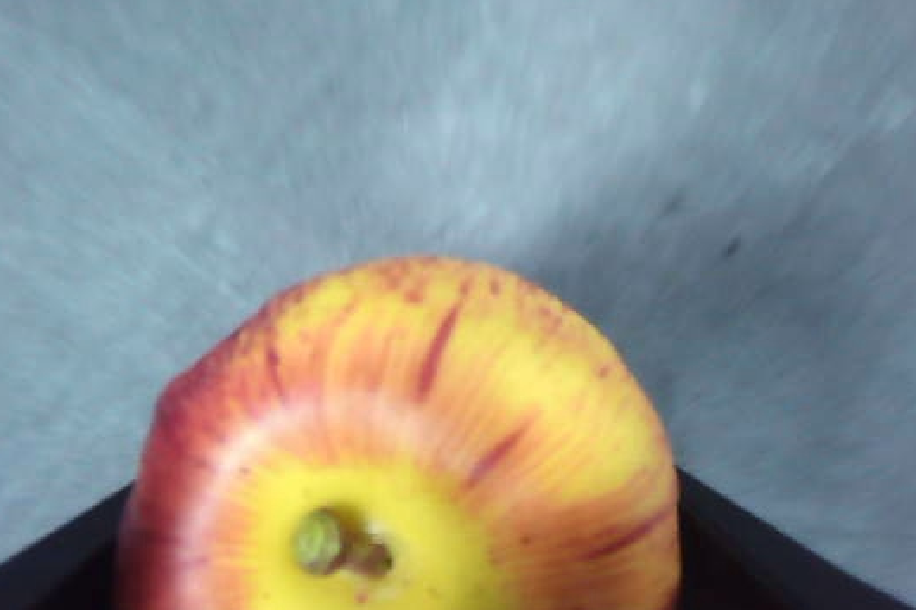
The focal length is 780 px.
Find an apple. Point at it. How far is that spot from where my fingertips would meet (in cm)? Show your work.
Where the fingertips would meet: pixel (415, 483), depth ≈ 12.3 cm
Apple: pixel (405, 493), depth ≈ 7.8 cm
Ahead = object depth - fingertip depth = 7.8 - 12.3 = -4.5 cm
Right of the fingertips ≈ -0.1 cm
Down from the fingertips ≈ -1.0 cm
Distance = √(ahead² + right² + down²) = √((-4.5)² + (-0.1)² + (-1.0)²) = 4.6 cm
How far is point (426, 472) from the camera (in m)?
0.077
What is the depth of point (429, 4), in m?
0.269
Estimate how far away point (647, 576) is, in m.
0.082
